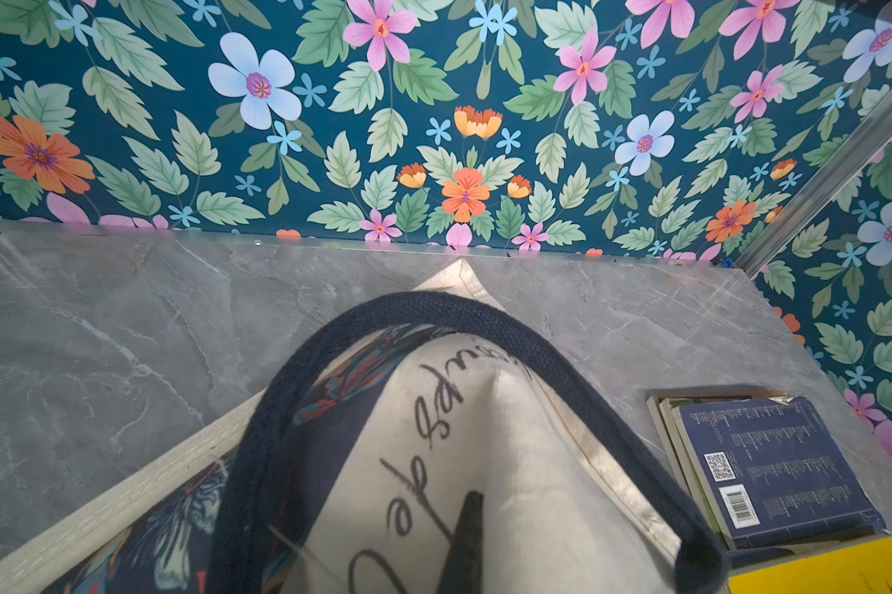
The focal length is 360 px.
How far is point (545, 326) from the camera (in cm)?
50.4
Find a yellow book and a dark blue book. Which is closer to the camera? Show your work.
Yellow book: at (868, 580), depth: about 31.2 cm
Dark blue book: at (776, 479), depth: about 37.2 cm
Comparison: 31.2 < 37.2
Closer: yellow book
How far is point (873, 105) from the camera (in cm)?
52.9
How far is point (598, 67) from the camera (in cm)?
43.9
